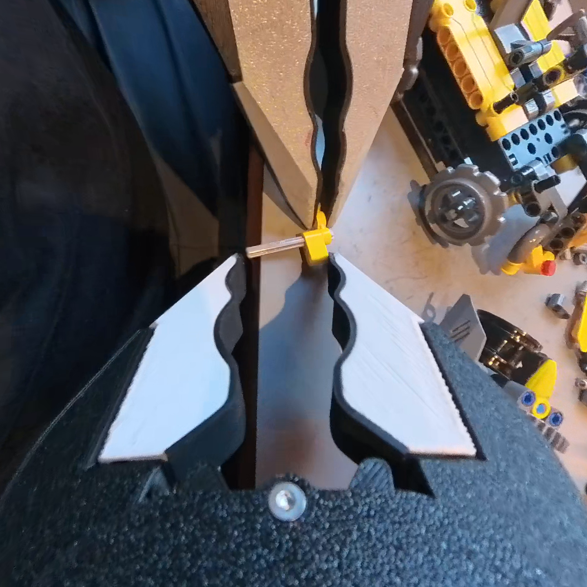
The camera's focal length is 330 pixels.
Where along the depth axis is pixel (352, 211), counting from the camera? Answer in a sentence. The depth of pixel (352, 211) is 6.4 inches.
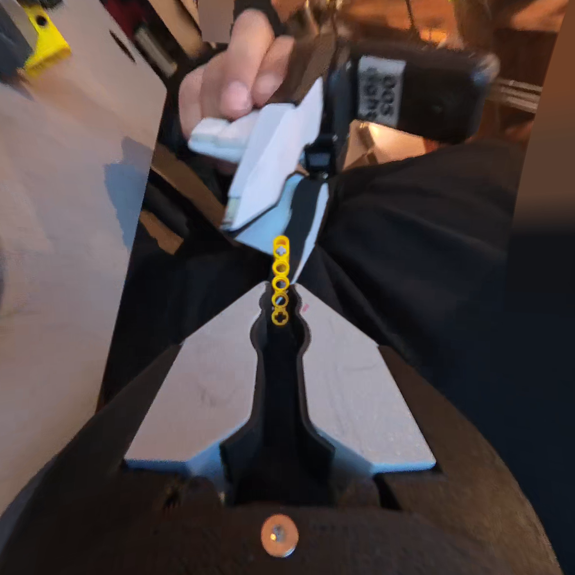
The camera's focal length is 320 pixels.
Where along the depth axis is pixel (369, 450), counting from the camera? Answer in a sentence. The depth of pixel (369, 450) is 2.5 inches.
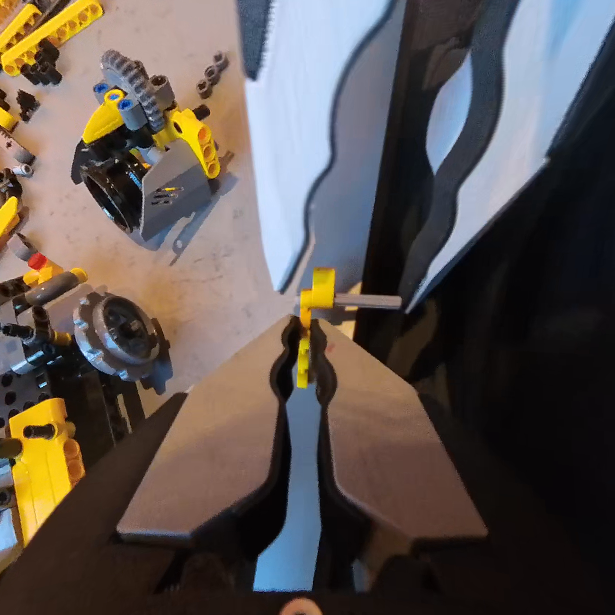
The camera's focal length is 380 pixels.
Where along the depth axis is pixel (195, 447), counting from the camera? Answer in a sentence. The depth of pixel (195, 447) is 3.0 inches.
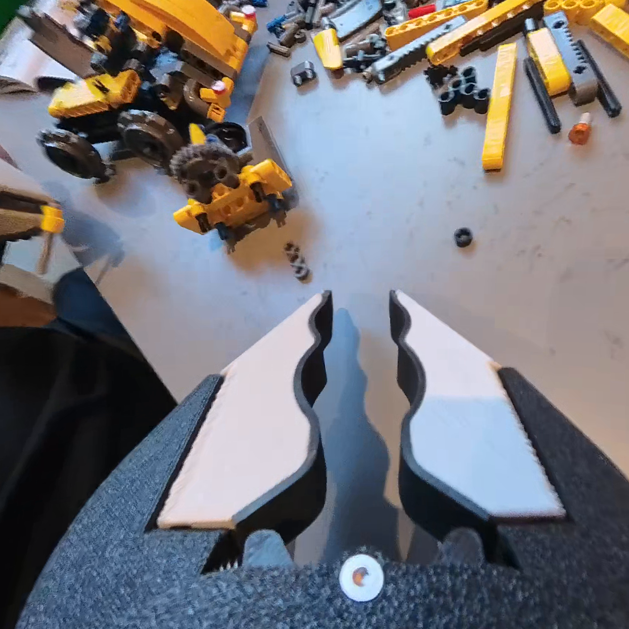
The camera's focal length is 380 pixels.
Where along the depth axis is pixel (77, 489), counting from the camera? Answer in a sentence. The depth of pixel (77, 489) is 8.5 inches.
